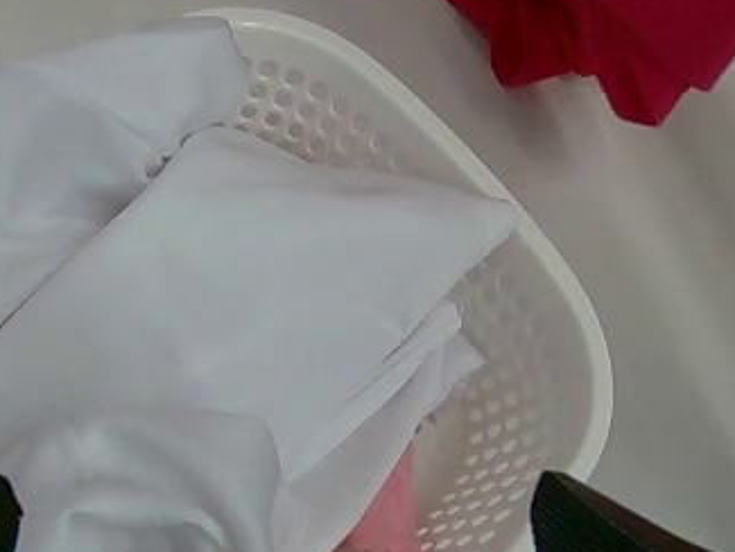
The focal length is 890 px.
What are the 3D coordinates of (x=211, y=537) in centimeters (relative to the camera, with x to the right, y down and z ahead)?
(-3.9, 6.5, 21.1)

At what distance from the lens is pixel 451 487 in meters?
0.38

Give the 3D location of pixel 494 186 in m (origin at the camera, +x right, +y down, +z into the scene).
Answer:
(0.051, -0.036, 0.380)

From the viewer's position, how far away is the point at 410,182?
365 mm

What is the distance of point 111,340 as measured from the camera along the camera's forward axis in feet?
0.92

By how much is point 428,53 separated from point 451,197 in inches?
7.63

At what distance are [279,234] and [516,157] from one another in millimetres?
239

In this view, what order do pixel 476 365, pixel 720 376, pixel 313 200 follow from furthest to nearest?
pixel 720 376 → pixel 476 365 → pixel 313 200

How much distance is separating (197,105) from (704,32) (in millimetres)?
237

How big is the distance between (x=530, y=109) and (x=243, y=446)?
1.221 ft

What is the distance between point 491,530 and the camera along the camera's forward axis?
0.33 m

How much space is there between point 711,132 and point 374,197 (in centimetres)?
35.2

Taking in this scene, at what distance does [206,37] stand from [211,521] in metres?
0.17

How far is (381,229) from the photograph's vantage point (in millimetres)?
339

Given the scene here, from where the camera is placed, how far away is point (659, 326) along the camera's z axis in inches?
20.00

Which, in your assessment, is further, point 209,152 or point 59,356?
point 209,152

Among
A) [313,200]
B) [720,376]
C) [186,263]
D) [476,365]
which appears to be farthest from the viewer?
[720,376]

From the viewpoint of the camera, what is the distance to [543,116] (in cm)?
54.8

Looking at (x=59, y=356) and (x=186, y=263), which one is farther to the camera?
(x=186, y=263)

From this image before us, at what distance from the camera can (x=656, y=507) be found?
44.9 cm

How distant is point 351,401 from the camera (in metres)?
0.33

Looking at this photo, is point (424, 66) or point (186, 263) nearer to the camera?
point (186, 263)

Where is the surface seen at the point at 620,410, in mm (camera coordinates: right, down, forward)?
(131, 71, 468)
